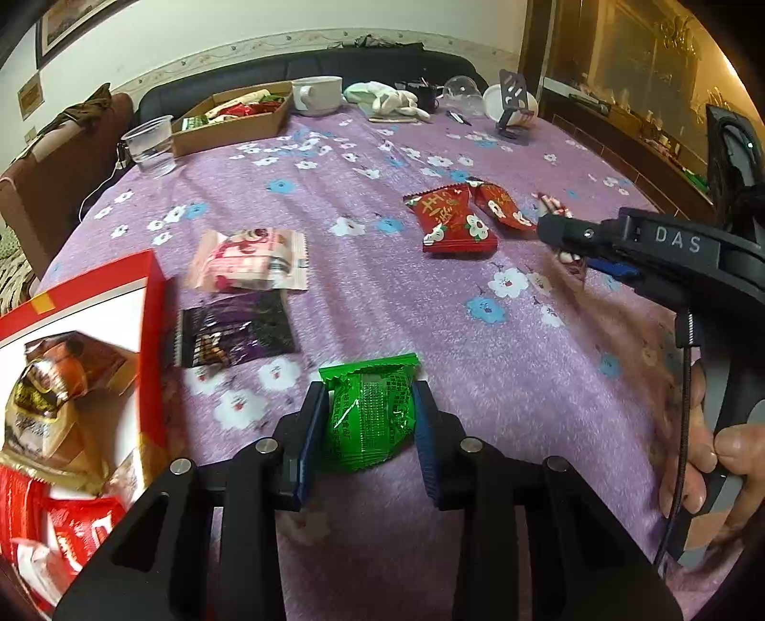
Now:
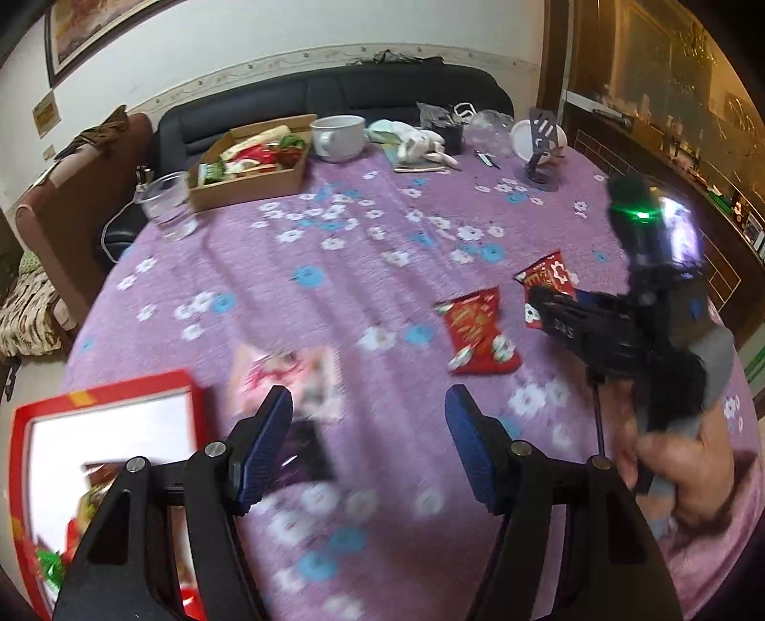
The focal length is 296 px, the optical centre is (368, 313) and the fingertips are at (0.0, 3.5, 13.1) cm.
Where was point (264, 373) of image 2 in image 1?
[228, 244]
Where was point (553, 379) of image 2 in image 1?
[532, 272]
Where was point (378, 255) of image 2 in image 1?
[349, 170]
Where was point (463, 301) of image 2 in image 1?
[432, 192]
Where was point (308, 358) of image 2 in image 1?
[274, 233]
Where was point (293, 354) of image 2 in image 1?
[259, 230]
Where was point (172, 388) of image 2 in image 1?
[134, 280]
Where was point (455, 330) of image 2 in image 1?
[427, 215]
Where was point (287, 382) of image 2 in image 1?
[252, 250]
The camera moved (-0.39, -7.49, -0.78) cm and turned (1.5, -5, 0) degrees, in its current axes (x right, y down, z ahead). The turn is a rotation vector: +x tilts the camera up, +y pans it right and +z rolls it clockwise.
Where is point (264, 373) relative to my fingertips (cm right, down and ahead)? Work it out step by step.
In image 1: (228, 244)
Lens distortion: too large to triangulate
Estimated depth ≈ 17.7 cm
Right of the camera ≈ -6.6 cm
Down from the camera ≈ 3.8 cm
From the fingertips = (right, down, depth) − fingertips = (-6.6, 3.8, 17.7) − (0.0, 3.5, 13.1) = (-6.6, 0.3, 4.6) cm
If I closed now, would that point be between the fingertips? no
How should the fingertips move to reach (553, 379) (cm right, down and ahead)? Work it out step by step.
In image 1: (532, 272)
Lens distortion: too large to triangulate
Estimated depth ≈ 18.6 cm
Right of the camera ≈ 13.9 cm
Down from the camera ≈ 5.0 cm
From the fingertips = (right, down, depth) − fingertips = (13.9, 5.0, 18.6) − (0.0, 3.5, 13.1) = (13.9, 1.5, 5.5) cm
If I closed now, would that point be between the fingertips? no
